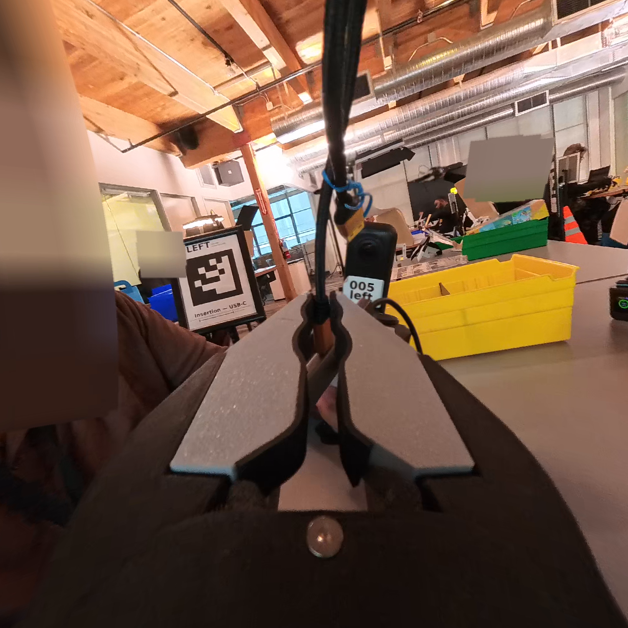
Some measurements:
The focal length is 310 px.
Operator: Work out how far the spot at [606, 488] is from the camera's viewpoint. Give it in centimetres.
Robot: approximately 21.1 cm
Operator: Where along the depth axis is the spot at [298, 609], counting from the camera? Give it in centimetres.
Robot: approximately 4.1 cm
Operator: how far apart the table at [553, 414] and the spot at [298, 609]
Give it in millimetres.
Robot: approximately 355 mm
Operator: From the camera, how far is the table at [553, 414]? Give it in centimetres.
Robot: approximately 29.6 cm
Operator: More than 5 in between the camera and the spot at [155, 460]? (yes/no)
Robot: no
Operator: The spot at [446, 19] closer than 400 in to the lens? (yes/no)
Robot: yes
